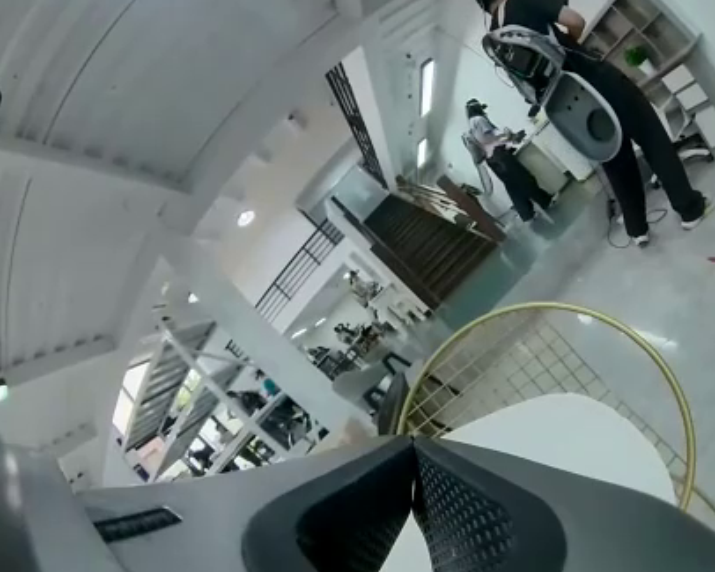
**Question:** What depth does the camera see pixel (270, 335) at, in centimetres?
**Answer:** 198 centimetres

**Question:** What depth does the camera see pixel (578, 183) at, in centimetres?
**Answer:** 201 centimetres

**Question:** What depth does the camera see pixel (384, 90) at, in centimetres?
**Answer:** 269 centimetres

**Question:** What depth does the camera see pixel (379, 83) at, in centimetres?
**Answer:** 253 centimetres

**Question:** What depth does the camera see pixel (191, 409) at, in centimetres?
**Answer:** 159 centimetres

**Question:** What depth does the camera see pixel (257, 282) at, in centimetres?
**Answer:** 684 centimetres

